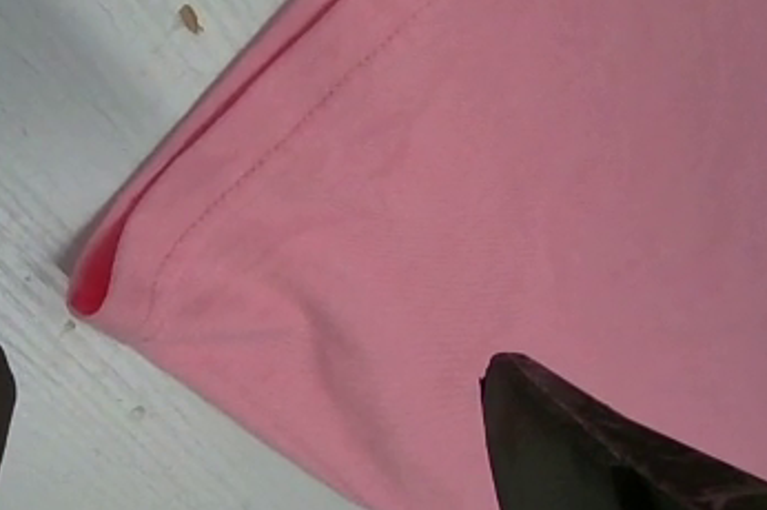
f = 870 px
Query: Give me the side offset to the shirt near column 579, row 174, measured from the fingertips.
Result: Probably 9.5cm to the right.
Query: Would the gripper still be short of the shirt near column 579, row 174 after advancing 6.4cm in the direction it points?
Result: Yes
